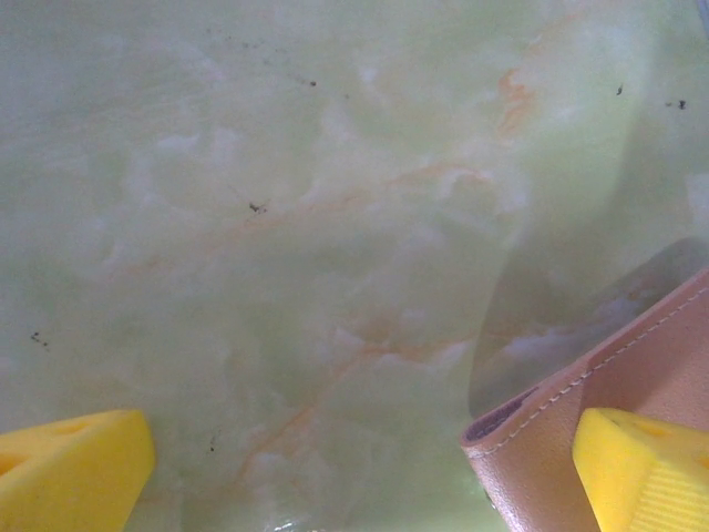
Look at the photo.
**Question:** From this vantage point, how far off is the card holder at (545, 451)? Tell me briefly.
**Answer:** Relative to the camera, the card holder at (545, 451) sits at a depth of 0.090 metres.

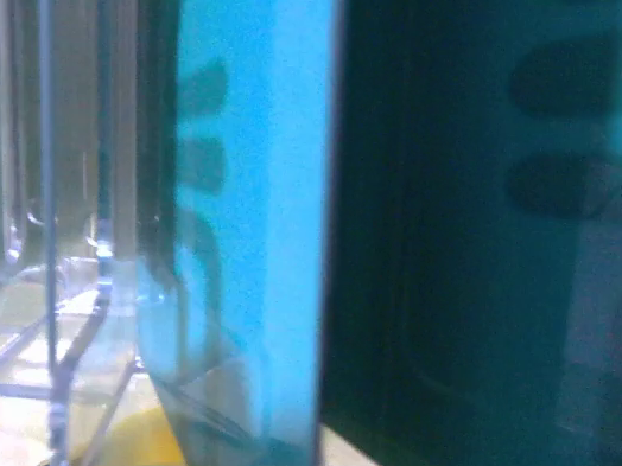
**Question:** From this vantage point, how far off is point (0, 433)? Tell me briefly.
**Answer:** Relative to the camera, point (0, 433) sits at a depth of 0.125 metres.

